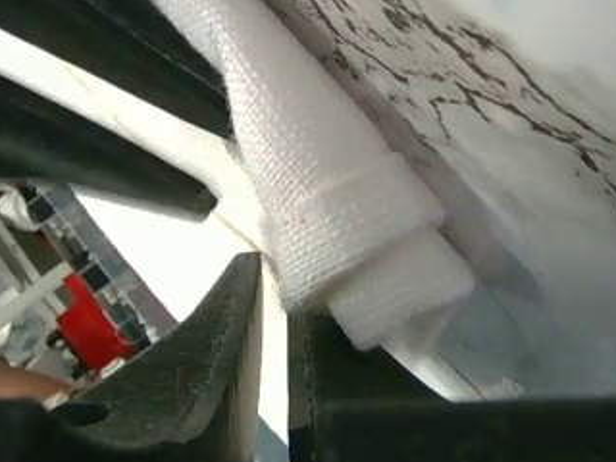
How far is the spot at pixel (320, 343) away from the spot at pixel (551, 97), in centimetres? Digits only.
4.6
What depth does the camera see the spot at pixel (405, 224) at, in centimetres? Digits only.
9.1
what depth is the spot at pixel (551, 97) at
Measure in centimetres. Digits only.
6.6
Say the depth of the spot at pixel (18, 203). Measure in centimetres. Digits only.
225.7
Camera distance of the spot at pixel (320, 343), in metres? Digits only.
0.098
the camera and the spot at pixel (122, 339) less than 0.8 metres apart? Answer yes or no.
no
